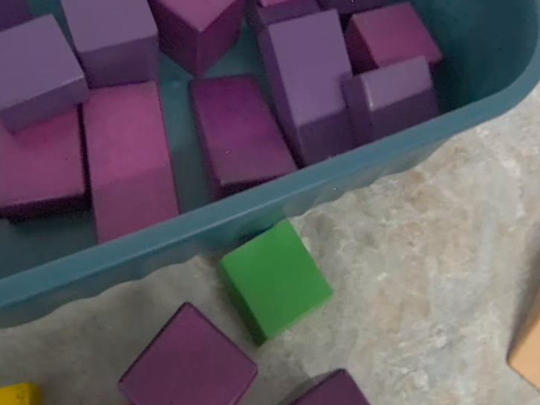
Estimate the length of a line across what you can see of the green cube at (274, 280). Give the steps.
Real span ≈ 2.9 cm
Edge pixels: (238, 303), (312, 258)
Span in pixels = √((312 − 238)² + (303 − 258)²) = 87 px
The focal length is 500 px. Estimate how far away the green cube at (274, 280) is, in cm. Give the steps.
Depth = focal length × real span / span in pixels = 500 × 2.9 / 87 = 16.7 cm
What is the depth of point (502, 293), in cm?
19.6
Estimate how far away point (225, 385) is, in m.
0.143
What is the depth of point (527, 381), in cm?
18.4
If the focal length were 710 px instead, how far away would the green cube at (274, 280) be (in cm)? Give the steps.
Depth = focal length × real span / span in pixels = 710 × 2.9 / 87 = 23.7 cm
